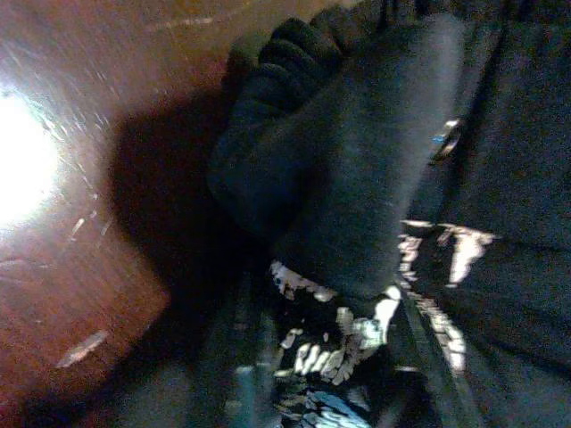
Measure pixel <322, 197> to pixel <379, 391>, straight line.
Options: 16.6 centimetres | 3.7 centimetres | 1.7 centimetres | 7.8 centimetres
3.7 centimetres
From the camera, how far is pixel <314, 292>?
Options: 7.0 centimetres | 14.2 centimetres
7.0 centimetres
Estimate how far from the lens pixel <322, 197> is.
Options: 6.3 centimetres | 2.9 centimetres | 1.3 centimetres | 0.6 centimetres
6.3 centimetres
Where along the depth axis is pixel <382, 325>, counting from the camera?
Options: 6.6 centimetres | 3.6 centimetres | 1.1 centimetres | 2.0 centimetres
6.6 centimetres
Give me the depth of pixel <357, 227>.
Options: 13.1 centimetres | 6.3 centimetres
6.3 centimetres
